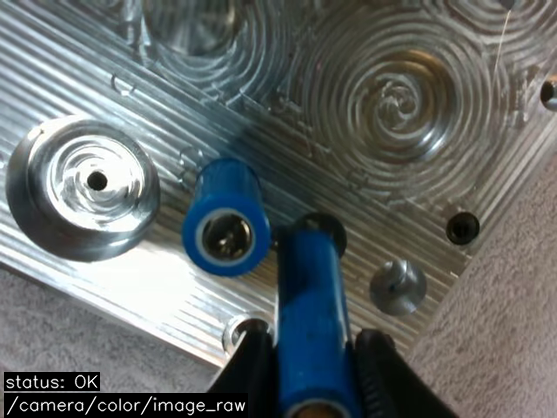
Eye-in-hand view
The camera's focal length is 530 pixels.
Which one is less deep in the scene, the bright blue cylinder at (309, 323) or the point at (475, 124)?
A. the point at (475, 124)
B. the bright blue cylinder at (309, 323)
B. the bright blue cylinder at (309, 323)
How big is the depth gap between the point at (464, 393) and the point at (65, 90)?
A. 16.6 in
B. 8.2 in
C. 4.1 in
C. 4.1 in
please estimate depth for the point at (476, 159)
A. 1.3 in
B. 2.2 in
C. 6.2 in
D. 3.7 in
C. 6.2 in
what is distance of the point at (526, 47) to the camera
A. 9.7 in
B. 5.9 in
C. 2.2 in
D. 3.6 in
B. 5.9 in
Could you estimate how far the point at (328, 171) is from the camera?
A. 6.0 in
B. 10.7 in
A. 6.0 in
